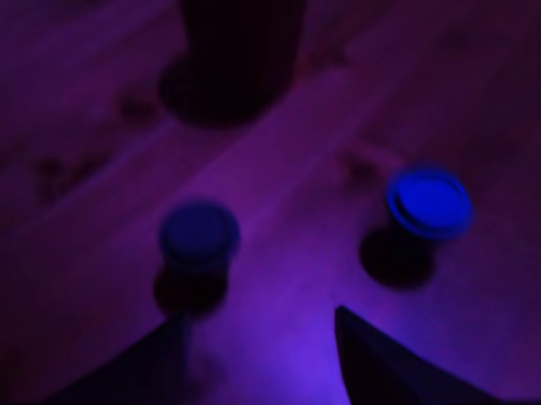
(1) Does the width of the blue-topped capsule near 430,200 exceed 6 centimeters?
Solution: no
